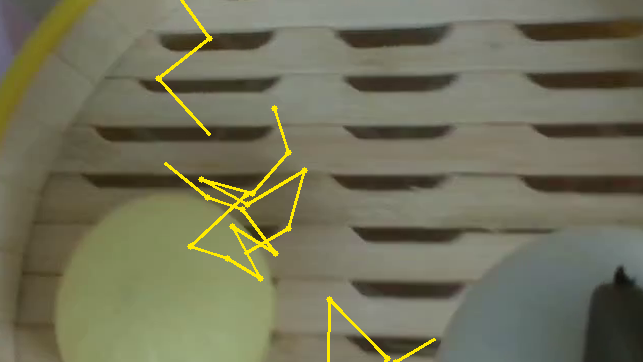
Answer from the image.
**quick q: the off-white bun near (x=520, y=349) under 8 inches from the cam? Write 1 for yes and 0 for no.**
1

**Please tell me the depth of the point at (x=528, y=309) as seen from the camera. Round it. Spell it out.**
five inches

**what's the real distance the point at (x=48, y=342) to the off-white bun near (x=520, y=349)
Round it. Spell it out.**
six inches

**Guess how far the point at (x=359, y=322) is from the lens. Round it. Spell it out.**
nine inches

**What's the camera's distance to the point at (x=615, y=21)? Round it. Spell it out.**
nine inches

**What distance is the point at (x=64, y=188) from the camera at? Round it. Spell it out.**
ten inches

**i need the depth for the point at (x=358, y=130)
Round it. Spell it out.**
ten inches

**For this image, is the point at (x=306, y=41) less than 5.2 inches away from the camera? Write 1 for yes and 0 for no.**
0

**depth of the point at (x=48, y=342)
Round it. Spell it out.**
nine inches

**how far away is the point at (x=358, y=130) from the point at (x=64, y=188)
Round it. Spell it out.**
three inches

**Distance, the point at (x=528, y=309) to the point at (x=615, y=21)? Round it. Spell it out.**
five inches

